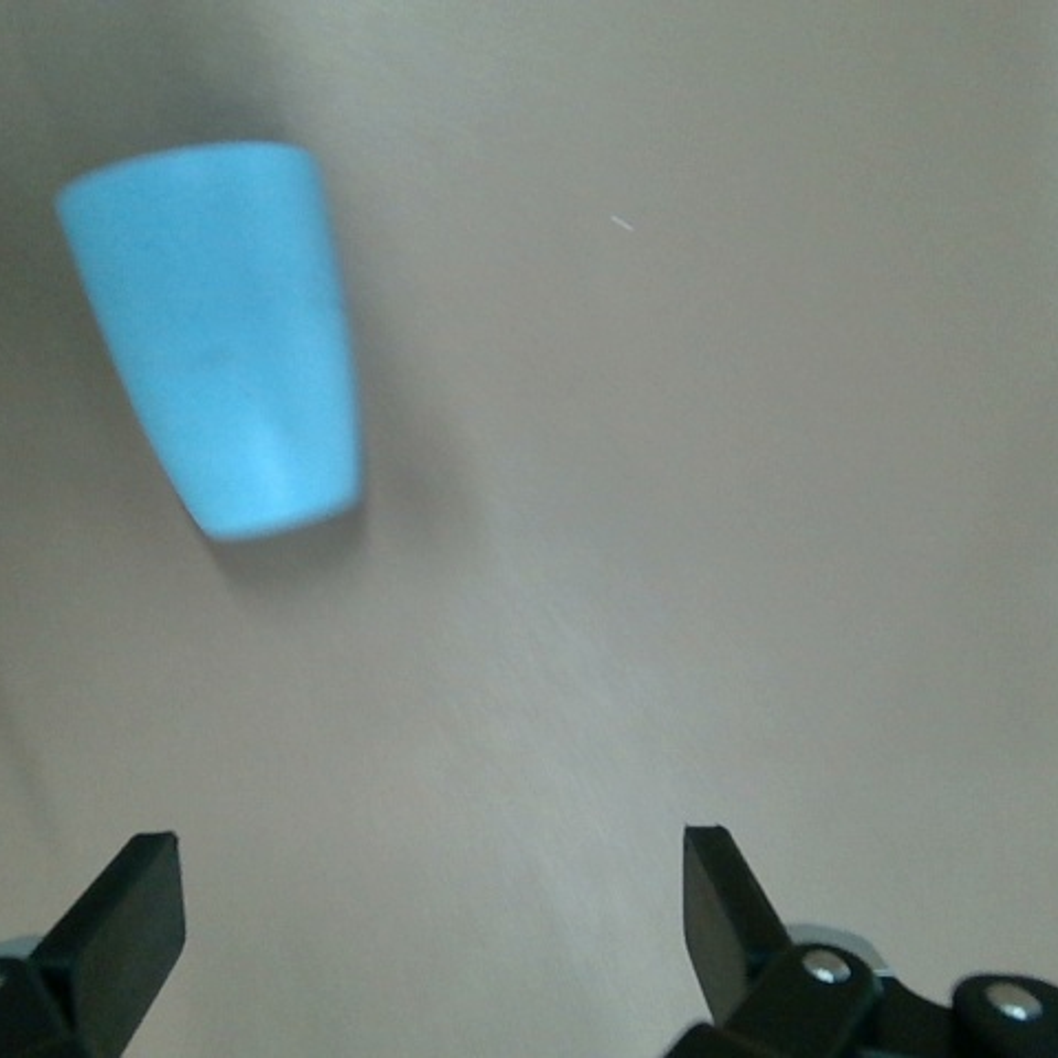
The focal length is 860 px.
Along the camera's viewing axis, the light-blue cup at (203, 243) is 23.1 cm out.
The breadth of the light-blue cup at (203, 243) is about 6.9 cm.
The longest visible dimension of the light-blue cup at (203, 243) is 11.1 cm.
